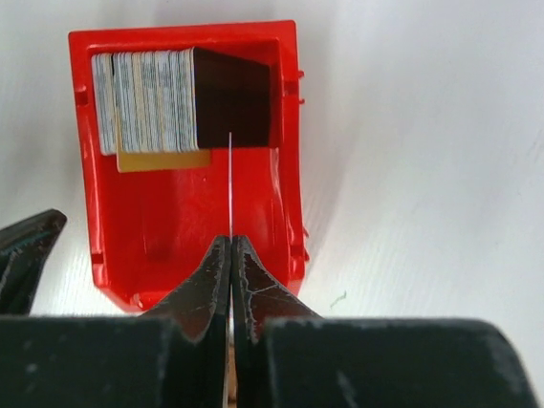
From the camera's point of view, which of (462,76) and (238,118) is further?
(462,76)

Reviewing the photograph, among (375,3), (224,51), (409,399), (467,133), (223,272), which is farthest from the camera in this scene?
(467,133)

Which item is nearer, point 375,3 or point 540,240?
point 375,3

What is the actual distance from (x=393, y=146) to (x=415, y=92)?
4.1 cm

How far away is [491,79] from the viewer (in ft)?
0.999

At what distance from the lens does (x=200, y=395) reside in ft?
0.176

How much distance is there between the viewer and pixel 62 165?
292mm

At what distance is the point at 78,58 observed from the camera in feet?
0.682

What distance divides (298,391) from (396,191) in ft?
0.977

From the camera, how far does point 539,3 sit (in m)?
0.297

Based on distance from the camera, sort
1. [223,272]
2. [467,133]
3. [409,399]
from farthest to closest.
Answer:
[467,133] → [223,272] → [409,399]

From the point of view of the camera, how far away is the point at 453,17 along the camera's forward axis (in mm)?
295

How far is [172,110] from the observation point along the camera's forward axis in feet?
0.718

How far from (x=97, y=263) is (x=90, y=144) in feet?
0.223

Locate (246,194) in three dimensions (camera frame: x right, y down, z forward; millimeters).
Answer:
(-20, -7, 306)

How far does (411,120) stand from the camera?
0.306 meters

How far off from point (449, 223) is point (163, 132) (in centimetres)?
22.3

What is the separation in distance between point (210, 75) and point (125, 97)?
48 mm

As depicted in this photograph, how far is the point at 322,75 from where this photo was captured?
0.295 m

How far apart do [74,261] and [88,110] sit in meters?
0.142

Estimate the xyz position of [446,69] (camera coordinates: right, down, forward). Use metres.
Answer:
(0.122, -0.095, 0.301)

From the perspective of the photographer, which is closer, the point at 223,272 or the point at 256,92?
the point at 223,272

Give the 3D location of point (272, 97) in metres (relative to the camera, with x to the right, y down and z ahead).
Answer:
(0.000, -0.061, 0.239)
